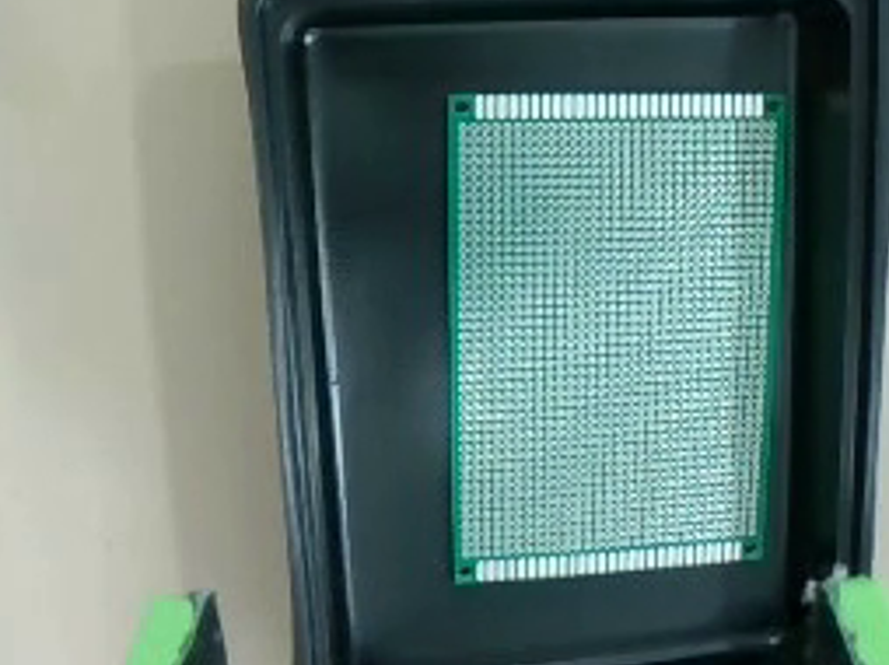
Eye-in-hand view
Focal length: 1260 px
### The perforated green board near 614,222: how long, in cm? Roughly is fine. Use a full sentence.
At its longest, the perforated green board near 614,222 measures roughly 12 cm.

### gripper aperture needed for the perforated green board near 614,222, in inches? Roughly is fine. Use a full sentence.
Edge to edge, the perforated green board near 614,222 spans 3 in.

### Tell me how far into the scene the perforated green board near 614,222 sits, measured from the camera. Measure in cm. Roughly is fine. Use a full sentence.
The range from the camera to the perforated green board near 614,222 is 29 cm.

